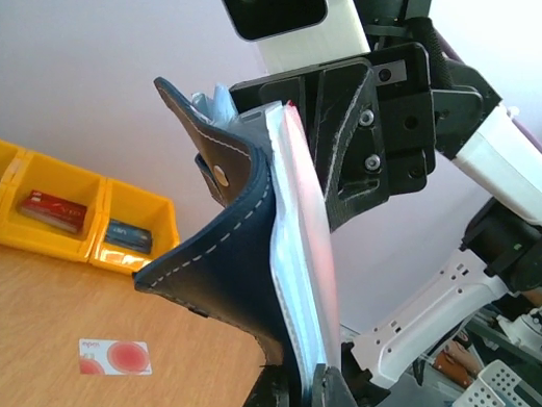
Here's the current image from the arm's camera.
**Question:** Let me know the depth of the yellow bin seen at (135, 206).
**Answer:** 28.9 in

**Question:** dist the yellow bin seen at (135, 206) to the thin card seen at (107, 357)?
**Answer:** 12.4 in

**Question:** would the yellow bin seen at (135, 206) be more than 3.1 in across
Reply YES or NO.
**Answer:** YES

**Question:** Give me a length estimate for the thin card seen at (107, 357).
**Answer:** 3.3 in

